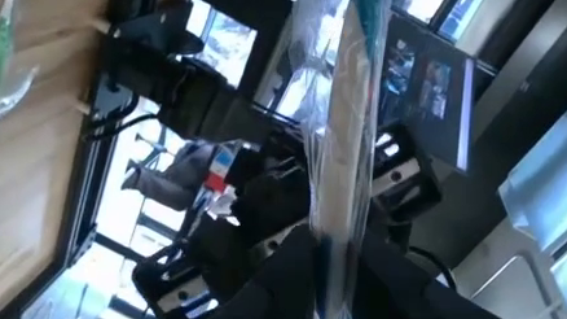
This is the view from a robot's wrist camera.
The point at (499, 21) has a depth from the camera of 295.7 cm.
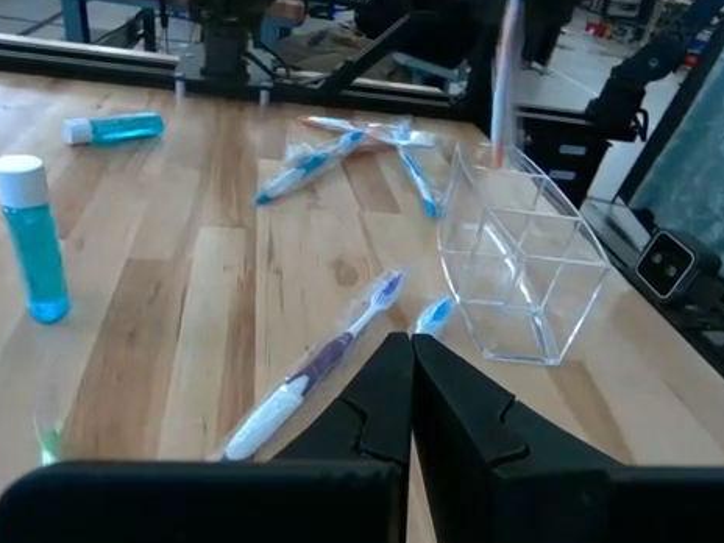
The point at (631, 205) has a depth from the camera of 285.2 cm.
